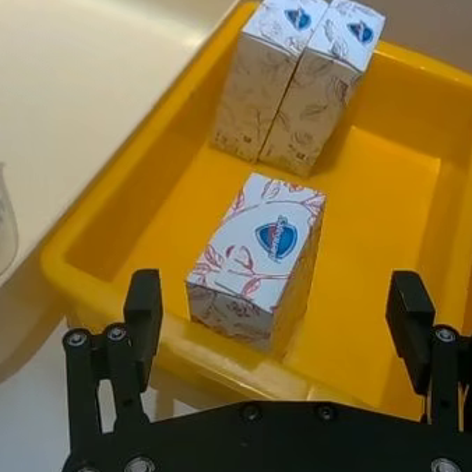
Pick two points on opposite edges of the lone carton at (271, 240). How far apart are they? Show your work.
Physical size: about 6.8 cm
Endpoints: (226, 335), (298, 185)
Size in the image = sqrt((298 - 226)^2 + (335 - 185)^2) = 166 px
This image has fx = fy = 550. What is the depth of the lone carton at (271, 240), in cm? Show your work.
Depth = focal length * physical size / size in the image = 550 * 6.8 / 166 = 22.5 cm
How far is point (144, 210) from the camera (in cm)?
31.1
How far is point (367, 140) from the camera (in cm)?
40.1
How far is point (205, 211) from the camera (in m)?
0.344
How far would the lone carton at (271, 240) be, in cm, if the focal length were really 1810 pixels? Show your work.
Depth = focal length * physical size / size in the image = 1810 * 6.8 / 166 = 74.1 cm
